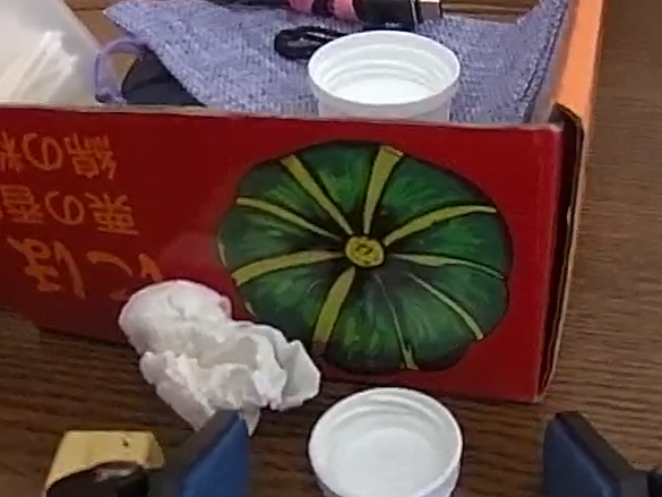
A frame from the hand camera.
Question: Suppose the crumpled tissue slid a tiny bit left within the picture. Would its on-screen distance from the white bottle cap at (x=388, y=455) grow?
Answer: yes

Question: Sweeping your gaze down the frame from its upper edge, which would you notice first, the white bottle cap at (x=388, y=455) or the crumpled tissue?
Answer: the crumpled tissue

Question: With pixel x growing to the right, is the x of the white bottle cap at (x=388, y=455) minus the x of the crumpled tissue negative or positive?
Answer: positive

